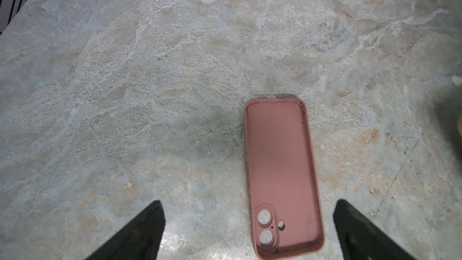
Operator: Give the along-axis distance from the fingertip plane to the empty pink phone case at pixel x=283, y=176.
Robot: Still 0.080 m.
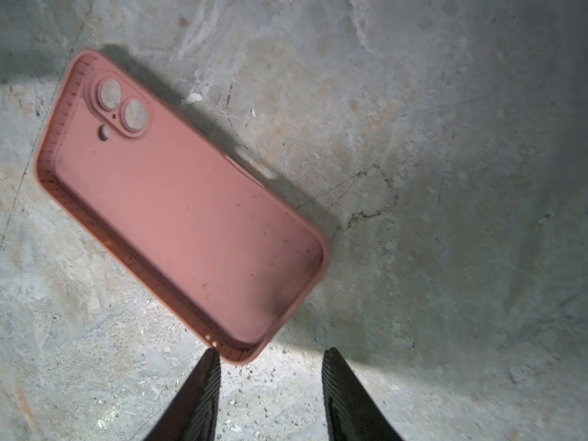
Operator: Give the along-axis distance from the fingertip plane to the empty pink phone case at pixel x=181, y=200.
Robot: Still 0.055 m.
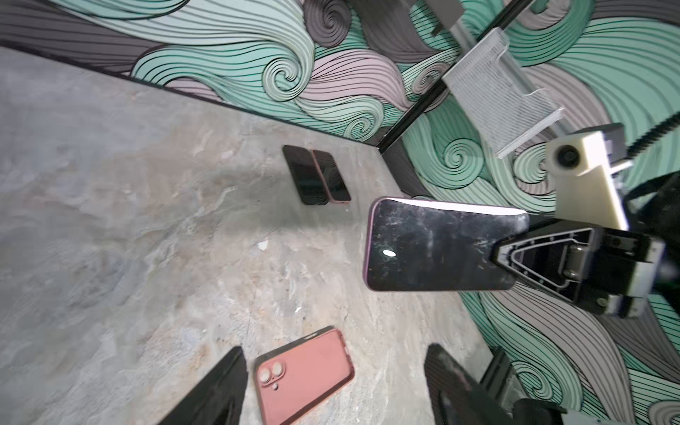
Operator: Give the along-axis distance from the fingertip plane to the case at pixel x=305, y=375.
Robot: Still 0.145 m.
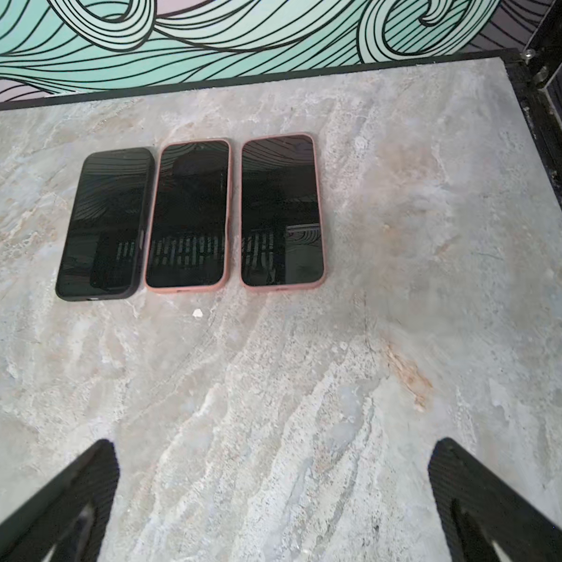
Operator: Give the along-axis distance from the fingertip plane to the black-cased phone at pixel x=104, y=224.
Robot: Still 0.227 m.
